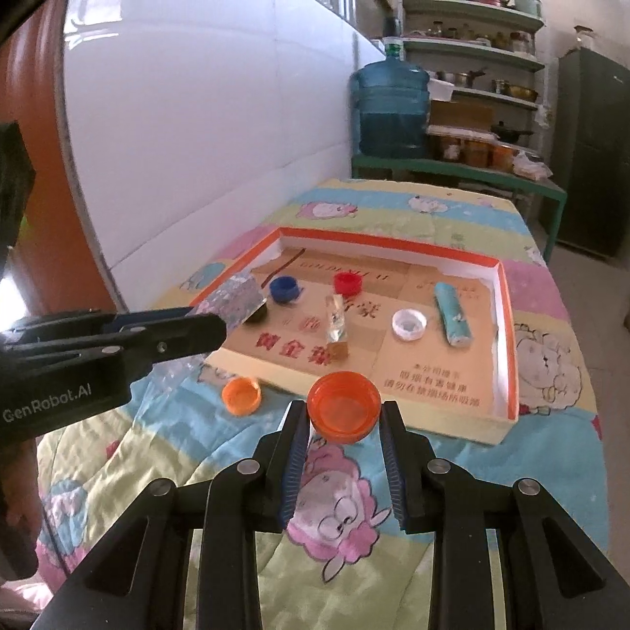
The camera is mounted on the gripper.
Query: From the orange cap at (345, 403), how far is the shallow orange-rimmed cardboard tray at (461, 392)? Answer in a sentence.
Result: The 3D distance between the orange cap at (345, 403) and the shallow orange-rimmed cardboard tray at (461, 392) comes to 136 millimetres.
Query: Not the length, the width: how wide is the orange cap at (345, 403)? Answer in a sentence.
Result: The real-world width of the orange cap at (345, 403) is close to 29 millimetres.
Query: In this picture, how far from the camera is the shallow orange-rimmed cardboard tray at (461, 392)? Answer in a sentence.
Result: The shallow orange-rimmed cardboard tray at (461, 392) has a depth from the camera of 221 millimetres.
